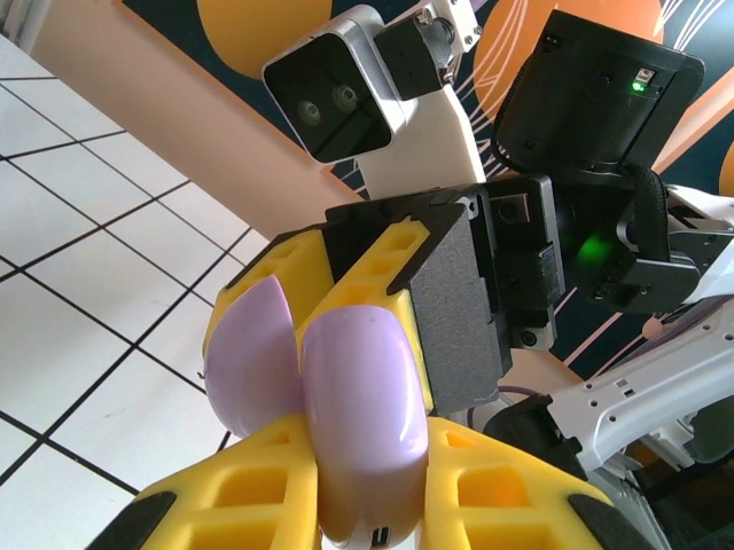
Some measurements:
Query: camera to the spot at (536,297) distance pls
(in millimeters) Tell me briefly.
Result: The spot at (536,297) has a depth from the camera of 148 millimeters.
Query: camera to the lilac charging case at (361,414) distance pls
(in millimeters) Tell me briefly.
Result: The lilac charging case at (361,414) has a depth from the camera of 71 millimeters.
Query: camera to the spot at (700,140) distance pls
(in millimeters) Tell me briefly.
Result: The spot at (700,140) has a depth from the camera of 605 millimeters.
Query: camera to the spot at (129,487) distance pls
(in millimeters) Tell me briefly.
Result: The spot at (129,487) has a depth from the camera of 282 millimeters.
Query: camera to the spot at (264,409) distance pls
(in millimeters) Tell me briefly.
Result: The spot at (264,409) has a depth from the camera of 90 millimeters.
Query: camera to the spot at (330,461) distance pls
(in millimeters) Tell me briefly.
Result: The spot at (330,461) has a depth from the camera of 70 millimeters.
